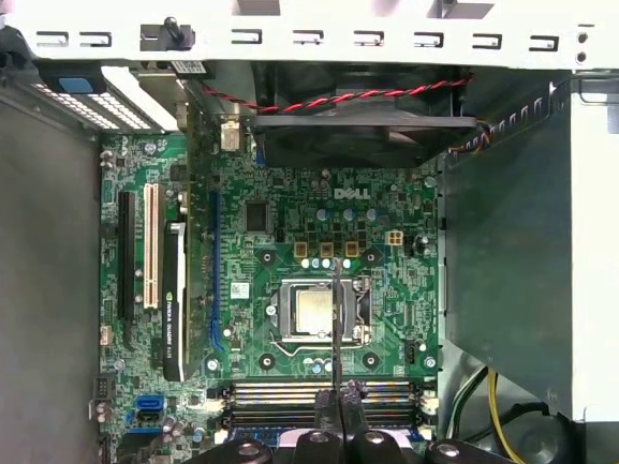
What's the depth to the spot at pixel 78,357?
28.0 cm from the camera.
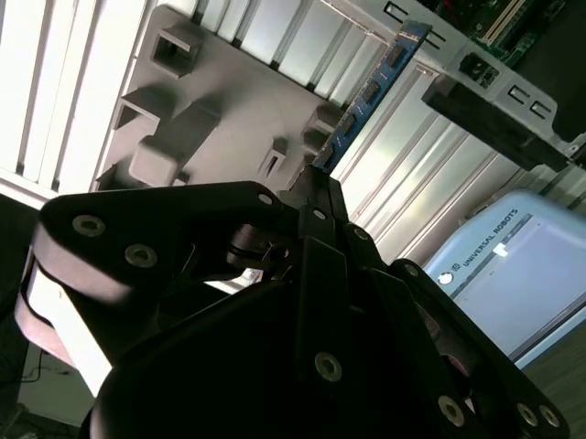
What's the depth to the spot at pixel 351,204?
41.1 cm from the camera.
